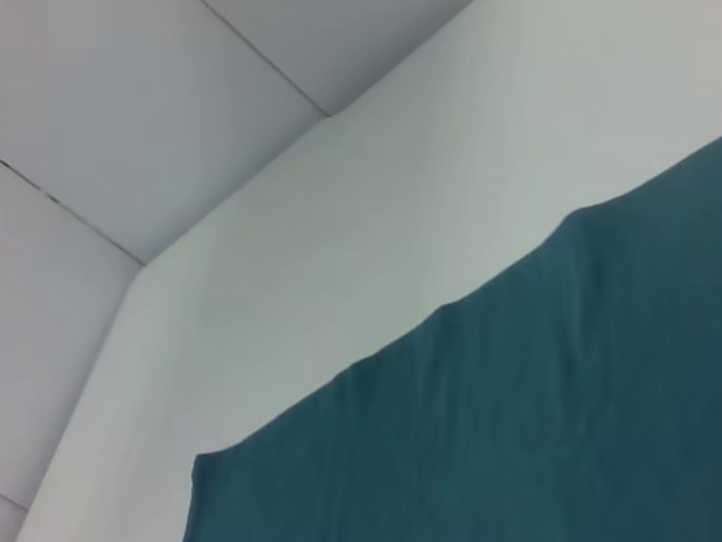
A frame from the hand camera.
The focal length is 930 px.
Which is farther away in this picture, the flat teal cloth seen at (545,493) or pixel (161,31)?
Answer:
Pixel (161,31)
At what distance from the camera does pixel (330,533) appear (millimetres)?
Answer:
551 mm
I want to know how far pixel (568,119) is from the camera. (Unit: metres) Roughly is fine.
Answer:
0.63 m
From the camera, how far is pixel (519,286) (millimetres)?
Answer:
555 mm
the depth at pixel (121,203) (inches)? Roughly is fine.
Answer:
47 in
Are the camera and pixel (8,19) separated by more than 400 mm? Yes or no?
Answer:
Yes
